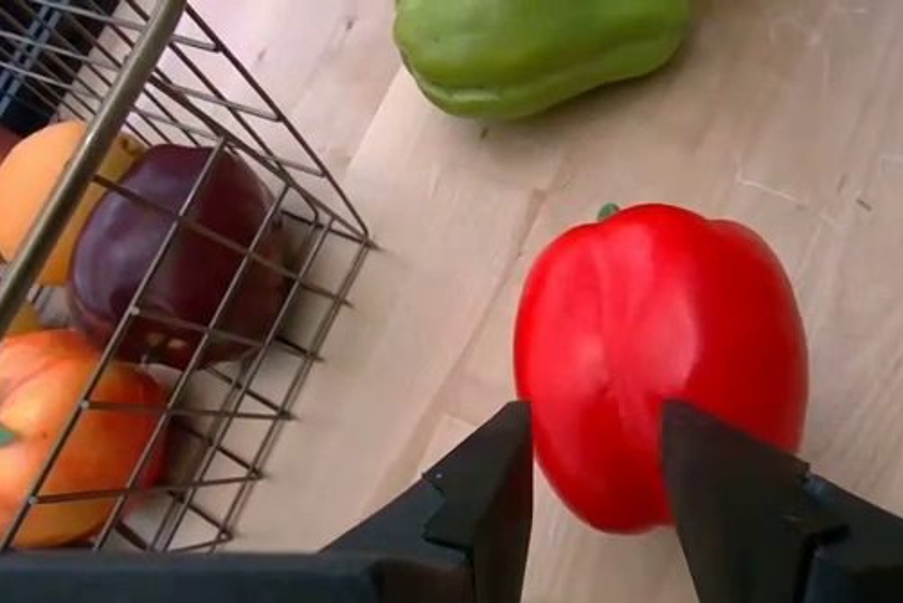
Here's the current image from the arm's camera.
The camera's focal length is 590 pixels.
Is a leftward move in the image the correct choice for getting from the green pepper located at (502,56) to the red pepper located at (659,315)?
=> no
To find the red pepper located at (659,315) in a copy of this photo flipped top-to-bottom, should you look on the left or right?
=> right
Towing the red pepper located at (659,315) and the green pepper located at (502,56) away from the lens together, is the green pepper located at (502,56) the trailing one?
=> no
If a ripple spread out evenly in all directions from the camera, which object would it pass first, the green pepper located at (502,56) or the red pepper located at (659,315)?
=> the red pepper
